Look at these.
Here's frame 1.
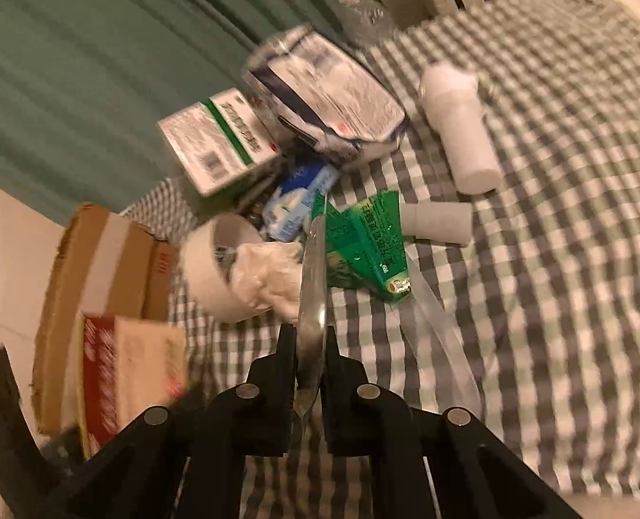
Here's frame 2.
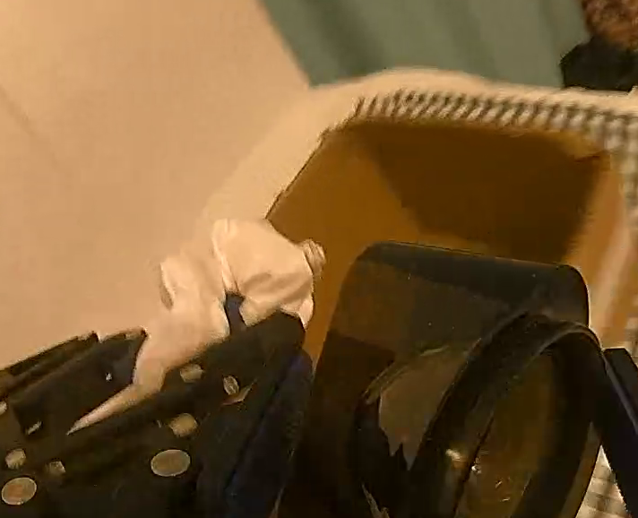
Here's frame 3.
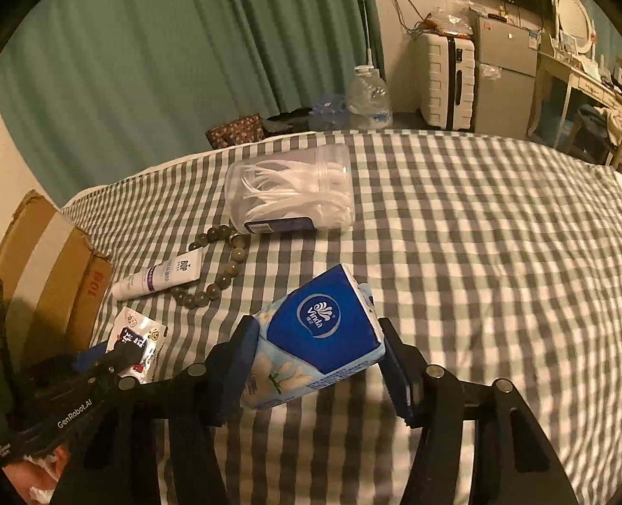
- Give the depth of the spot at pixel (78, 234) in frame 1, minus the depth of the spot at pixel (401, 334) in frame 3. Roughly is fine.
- 10 cm
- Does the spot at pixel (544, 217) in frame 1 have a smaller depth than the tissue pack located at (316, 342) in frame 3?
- no
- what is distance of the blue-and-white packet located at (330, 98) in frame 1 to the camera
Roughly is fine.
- 19 cm
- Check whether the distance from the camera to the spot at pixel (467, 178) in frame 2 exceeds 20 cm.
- yes
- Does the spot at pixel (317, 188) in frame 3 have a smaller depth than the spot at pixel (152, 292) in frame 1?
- yes
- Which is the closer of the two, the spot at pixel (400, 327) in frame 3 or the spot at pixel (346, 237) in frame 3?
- the spot at pixel (400, 327) in frame 3
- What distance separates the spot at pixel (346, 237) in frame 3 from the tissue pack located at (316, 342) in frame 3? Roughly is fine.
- 11 cm
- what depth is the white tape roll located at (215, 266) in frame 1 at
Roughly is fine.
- 19 cm
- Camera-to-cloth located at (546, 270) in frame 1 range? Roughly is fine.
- 12 cm
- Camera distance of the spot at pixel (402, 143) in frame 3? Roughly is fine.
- 23 cm
